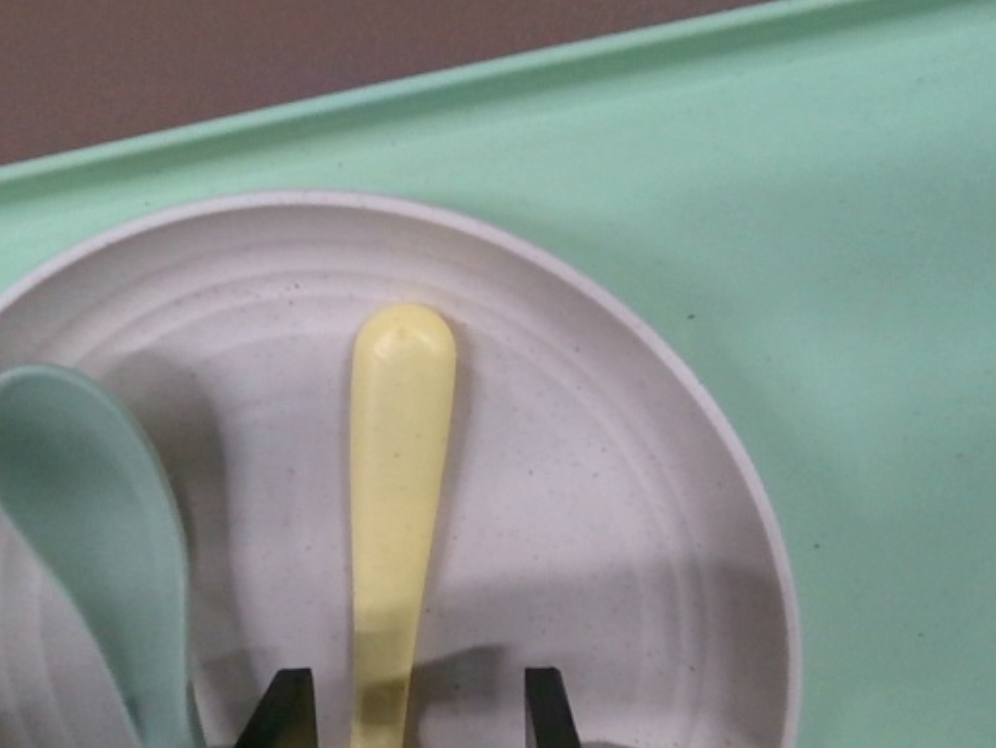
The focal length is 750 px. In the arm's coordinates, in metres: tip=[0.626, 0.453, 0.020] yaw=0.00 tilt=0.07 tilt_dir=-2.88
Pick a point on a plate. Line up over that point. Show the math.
Plate: pixel (619, 487)
Going straight down, the gripper lands at: (425, 678)
Gap right in the image ~ 0.044 m
Gap up in the image ~ 0.046 m
Image right, in the arm's axes = (cos(yaw), sin(yaw)) = (cos(0.00), sin(0.00)) = (1.000, 0.000)
Image up, in the arm's axes = (-sin(yaw), cos(yaw)) = (0.000, 1.000)
Move = gap right * image right + gap up * image up = 0.044 * (1.000, 0.000) + 0.046 * (0.000, 1.000) = (0.044, 0.046) m
Goal = tip + move = (0.626, 0.453) + (0.044, 0.046) = (0.670, 0.499) m
Distance to move = sqrt(0.044**2 + 0.046**2) = 0.064 m
Already lined up (within 0.02 m)? 0.064 >= 0.02, so no
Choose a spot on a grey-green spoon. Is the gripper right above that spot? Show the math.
Grey-green spoon: pixel (88, 524)
Going straight down, the gripper lands at: (425, 678)
Gap right in the image ~ -0.069 m
Gap up in the image ~ 0.041 m
Image right, in the arm's axes = (cos(yaw), sin(yaw)) = (cos(0.00), sin(0.00)) = (1.000, 0.000)
Image up, in the arm's axes = (-sin(yaw), cos(yaw)) = (0.000, 1.000)
Move = gap right * image right + gap up * image up = -0.069 * (1.000, 0.000) + 0.041 * (0.000, 1.000) = (-0.069, 0.041) m
Goal = tip + move = (0.626, 0.453) + (-0.069, 0.041) = (0.557, 0.494) m
Distance to move = sqrt((-0.069)**2 + 0.041**2) = 0.080 m
Lined up (within 0.02 m)? 0.080 >= 0.02, so no
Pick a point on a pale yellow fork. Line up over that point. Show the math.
Pale yellow fork: pixel (396, 487)
Going straight down, the gripper lands at: (425, 678)
Gap right in the image ~ -0.005 m
Gap up in the image ~ 0.048 m
Image right, in the arm's axes = (cos(yaw), sin(yaw)) = (cos(0.00), sin(0.00)) = (1.000, 0.000)
Image up, in the arm's axes = (-sin(yaw), cos(yaw)) = (0.000, 1.000)
Move = gap right * image right + gap up * image up = -0.005 * (1.000, 0.000) + 0.048 * (0.000, 1.000) = (-0.005, 0.048) m
Goal = tip + move = (0.626, 0.453) + (-0.005, 0.048) = (0.621, 0.501) m
Distance to move = sqrt((-0.005)**2 + 0.048**2) = 0.048 m
Already lined up (within 0.02 m)? 0.048 >= 0.02, so no
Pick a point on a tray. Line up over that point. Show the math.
Tray: pixel (892, 252)
Going straight down, the gripper lands at: (425, 678)
Gap right in the image ~ 0.103 m
Gap up in the image ~ 0.097 m
Image right, in the arm's axes = (cos(yaw), sin(yaw)) = (cos(0.00), sin(0.00)) = (1.000, 0.000)
Image up, in the arm's axes = (-sin(yaw), cos(yaw)) = (0.000, 1.000)
Move = gap right * image right + gap up * image up = 0.103 * (1.000, 0.000) + 0.097 * (0.000, 1.000) = (0.103, 0.097) m
Goal = tip + move = (0.626, 0.453) + (0.103, 0.097) = (0.729, 0.550) m
Distance to move = sqrt(0.103**2 + 0.097**2) = 0.141 m
Already lined up (within 0.02 m)? 0.141 >= 0.02, so no
